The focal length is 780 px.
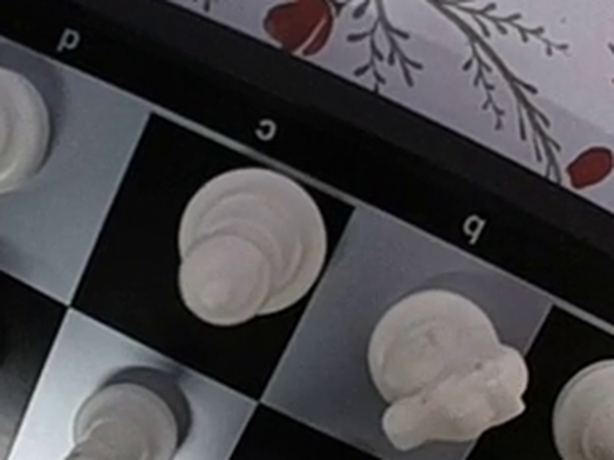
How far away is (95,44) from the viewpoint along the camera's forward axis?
0.351 ft

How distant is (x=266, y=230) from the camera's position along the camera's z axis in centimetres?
9.6

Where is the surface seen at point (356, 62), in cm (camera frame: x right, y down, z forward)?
(0.8, -2.6, 12.2)

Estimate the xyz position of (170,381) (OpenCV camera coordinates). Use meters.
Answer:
(-0.020, 0.022, 0.112)

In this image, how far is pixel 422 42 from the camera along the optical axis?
12.1cm

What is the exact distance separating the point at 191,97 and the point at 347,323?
0.04m

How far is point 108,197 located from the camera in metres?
0.11

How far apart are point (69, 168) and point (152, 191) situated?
0.01 metres

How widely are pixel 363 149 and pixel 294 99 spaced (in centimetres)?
1.2

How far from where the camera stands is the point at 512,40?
120 mm

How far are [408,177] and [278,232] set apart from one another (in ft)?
0.07

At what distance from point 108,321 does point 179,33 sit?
4.3 centimetres

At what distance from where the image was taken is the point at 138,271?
111 mm

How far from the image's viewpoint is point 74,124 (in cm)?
10.9

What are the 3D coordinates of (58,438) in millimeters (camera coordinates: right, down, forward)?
(-38, 33, 115)

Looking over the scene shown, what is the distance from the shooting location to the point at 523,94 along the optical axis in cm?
12.1

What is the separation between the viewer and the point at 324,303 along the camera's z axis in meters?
0.11

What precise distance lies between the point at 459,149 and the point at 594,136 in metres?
0.03
